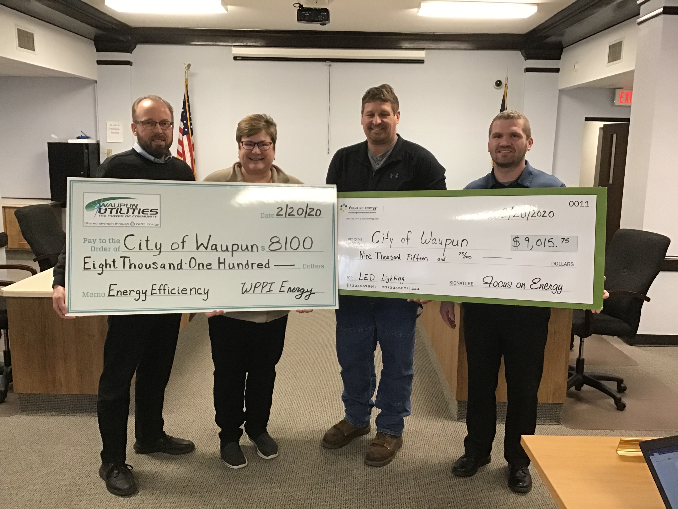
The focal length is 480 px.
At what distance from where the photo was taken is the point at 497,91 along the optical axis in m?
6.25

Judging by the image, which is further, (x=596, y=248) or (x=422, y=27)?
(x=422, y=27)

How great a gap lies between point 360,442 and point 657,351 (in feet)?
9.62

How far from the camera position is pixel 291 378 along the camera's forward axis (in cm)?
332

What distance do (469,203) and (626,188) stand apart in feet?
10.2

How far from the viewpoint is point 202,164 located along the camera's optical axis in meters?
6.46

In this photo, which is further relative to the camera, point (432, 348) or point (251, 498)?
point (432, 348)

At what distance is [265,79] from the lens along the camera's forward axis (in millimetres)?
6207

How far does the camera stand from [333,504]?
6.67 feet

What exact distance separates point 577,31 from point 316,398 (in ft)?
16.1

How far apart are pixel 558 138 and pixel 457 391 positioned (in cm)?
482

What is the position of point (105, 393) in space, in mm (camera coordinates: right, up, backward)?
(-969, -579, -1993)

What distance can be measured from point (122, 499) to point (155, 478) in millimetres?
159

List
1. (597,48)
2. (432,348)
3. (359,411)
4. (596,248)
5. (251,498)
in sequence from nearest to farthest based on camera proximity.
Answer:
(596,248) → (251,498) → (359,411) → (432,348) → (597,48)

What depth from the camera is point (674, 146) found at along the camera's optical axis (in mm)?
3838

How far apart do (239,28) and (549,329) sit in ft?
16.8

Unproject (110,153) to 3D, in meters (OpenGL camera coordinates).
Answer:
(-3.07, 1.35, -6.44)

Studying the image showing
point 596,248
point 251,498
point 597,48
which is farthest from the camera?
point 597,48

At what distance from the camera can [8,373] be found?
9.63 ft

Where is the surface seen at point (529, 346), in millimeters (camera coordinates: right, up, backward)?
(785, -378, -1979)

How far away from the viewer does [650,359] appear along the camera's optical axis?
12.4 ft

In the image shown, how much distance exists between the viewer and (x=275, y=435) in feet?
8.42

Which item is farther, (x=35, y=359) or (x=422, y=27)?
(x=422, y=27)
